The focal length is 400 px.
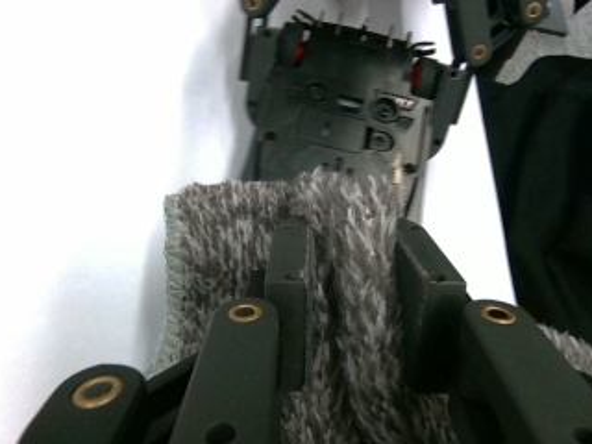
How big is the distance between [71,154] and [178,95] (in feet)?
0.174

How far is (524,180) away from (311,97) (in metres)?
0.213

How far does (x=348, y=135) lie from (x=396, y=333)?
9.0cm

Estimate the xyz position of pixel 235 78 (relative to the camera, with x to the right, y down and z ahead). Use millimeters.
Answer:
(-29, -70, 196)

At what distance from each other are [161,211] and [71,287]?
0.044 m

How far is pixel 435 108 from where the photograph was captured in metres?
0.157

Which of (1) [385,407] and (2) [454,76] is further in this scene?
(2) [454,76]

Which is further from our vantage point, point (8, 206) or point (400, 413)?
point (8, 206)

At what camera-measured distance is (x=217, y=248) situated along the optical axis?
0.321 ft

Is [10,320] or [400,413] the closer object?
[400,413]

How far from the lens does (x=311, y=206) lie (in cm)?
9.5

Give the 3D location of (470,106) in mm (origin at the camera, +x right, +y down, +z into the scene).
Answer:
(93, -62, 210)

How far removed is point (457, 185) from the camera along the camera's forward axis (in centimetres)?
19.3

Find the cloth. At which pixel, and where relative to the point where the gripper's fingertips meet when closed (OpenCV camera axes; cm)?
(354, 208), offset (-0.1, -1.1, -2.3)

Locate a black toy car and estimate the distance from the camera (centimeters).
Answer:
(335,121), 15.4 centimeters

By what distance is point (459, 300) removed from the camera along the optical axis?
0.241 ft

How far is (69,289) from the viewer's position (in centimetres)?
15.5

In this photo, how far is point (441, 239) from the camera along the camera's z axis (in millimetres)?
182

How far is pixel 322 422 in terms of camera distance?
8.3 cm
